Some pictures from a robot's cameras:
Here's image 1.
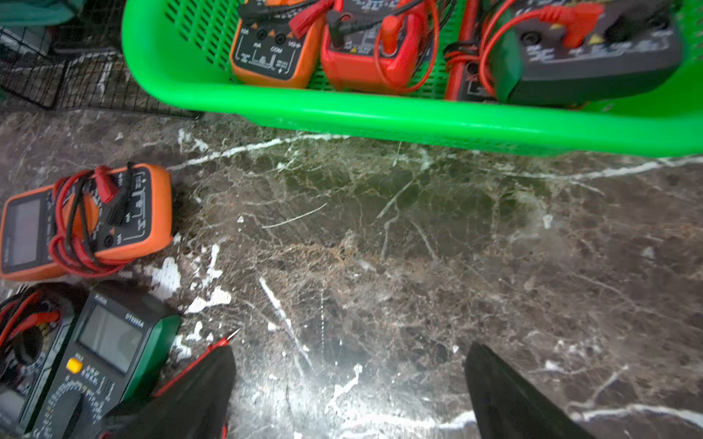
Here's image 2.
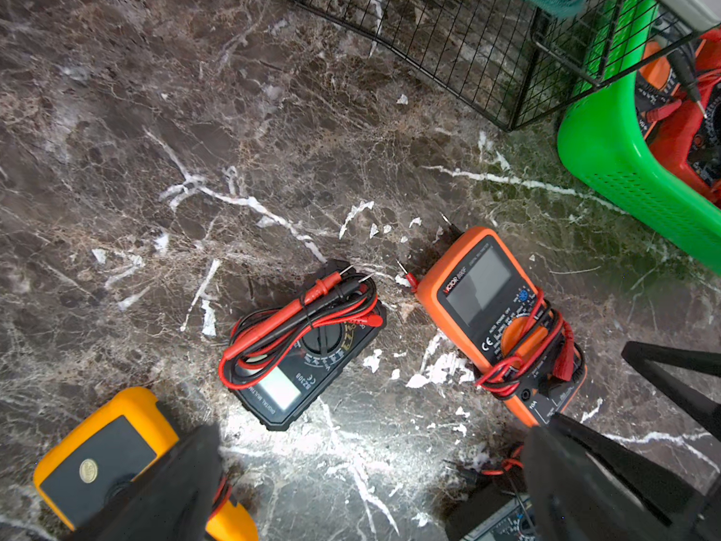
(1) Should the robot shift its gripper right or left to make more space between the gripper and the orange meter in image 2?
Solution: left
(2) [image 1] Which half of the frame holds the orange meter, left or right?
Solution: left
